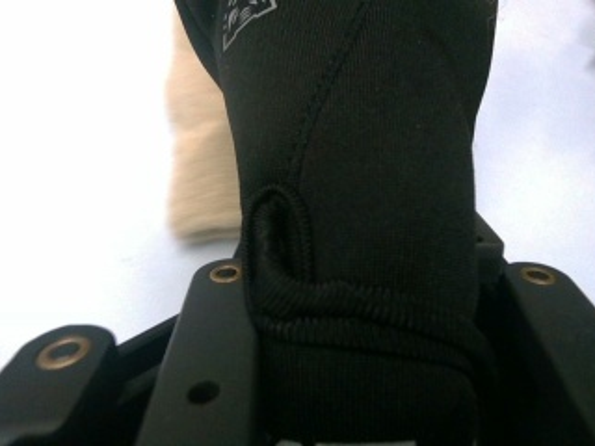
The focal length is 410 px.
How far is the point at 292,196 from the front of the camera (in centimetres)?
7.2

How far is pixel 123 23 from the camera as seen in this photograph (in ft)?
0.823

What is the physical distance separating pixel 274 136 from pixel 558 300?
0.198ft

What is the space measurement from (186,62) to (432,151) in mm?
176

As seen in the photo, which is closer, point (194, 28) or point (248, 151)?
point (248, 151)

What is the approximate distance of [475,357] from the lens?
66 millimetres

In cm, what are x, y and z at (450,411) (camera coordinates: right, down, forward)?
(2.5, 3.0, 6.2)

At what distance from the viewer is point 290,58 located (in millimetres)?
78

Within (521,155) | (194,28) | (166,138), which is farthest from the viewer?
(166,138)

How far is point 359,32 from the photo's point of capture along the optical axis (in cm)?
7.6

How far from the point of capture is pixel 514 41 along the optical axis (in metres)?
0.223

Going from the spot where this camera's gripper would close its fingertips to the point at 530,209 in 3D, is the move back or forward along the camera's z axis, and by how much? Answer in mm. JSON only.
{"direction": "forward", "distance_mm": 79}

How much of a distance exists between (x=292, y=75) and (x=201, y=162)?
118mm

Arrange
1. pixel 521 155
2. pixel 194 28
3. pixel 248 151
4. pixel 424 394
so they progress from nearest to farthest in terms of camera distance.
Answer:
1. pixel 424 394
2. pixel 248 151
3. pixel 194 28
4. pixel 521 155

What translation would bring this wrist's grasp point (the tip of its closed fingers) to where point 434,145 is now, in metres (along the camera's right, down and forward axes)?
(0.005, -0.016, -0.039)

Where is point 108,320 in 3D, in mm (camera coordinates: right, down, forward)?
(-84, 44, 188)

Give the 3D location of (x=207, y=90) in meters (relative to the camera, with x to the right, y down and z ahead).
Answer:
(-0.044, -0.065, 0.202)

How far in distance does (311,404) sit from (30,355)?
1.70 inches

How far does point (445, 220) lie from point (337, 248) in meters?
0.020

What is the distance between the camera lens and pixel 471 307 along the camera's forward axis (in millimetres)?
69

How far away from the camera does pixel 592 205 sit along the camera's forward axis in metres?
0.188

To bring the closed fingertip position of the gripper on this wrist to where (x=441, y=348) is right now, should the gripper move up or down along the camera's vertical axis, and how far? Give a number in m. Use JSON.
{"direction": "down", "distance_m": 0.018}

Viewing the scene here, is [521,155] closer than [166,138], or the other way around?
[521,155]

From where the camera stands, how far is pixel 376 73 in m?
0.073

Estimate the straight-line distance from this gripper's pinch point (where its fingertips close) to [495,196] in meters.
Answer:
0.115

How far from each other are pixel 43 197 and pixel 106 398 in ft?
0.596
